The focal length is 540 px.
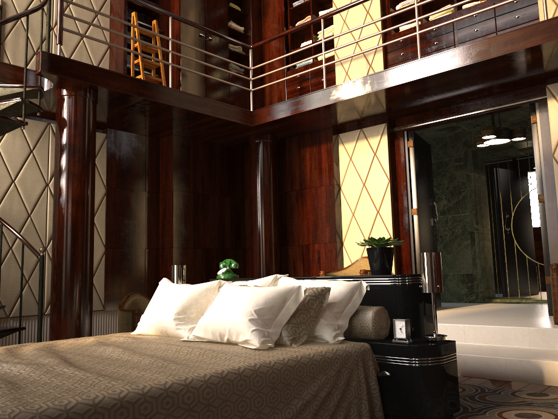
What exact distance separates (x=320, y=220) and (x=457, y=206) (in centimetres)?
187

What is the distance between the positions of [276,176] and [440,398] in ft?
12.8

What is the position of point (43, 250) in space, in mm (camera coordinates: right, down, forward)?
(-1804, 316, 4162)

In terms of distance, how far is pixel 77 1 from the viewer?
5.38m

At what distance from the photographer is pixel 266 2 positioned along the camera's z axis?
22.0 ft

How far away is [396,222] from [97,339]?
133 inches

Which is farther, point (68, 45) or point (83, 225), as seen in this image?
point (68, 45)

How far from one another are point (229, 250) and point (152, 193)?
1.11m

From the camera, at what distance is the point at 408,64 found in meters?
4.37

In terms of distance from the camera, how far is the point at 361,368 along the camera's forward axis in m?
2.27

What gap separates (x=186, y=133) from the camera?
576cm

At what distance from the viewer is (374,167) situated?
5.39 meters

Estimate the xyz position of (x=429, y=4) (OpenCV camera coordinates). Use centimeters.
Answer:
(152, -207, 538)

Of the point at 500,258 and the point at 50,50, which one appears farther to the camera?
the point at 500,258

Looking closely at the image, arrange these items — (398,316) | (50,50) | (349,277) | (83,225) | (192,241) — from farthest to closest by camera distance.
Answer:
1. (192,241)
2. (50,50)
3. (83,225)
4. (349,277)
5. (398,316)

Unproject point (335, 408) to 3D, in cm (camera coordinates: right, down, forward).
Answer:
(22, 78, 211)

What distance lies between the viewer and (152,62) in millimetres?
5390

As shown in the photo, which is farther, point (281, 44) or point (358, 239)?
point (281, 44)

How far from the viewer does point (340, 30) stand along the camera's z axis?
581 cm

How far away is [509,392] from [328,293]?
1290 millimetres

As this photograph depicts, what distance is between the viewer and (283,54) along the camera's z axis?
21.1ft

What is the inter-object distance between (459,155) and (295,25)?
254 centimetres

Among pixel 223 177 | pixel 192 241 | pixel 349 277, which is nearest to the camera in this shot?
pixel 349 277
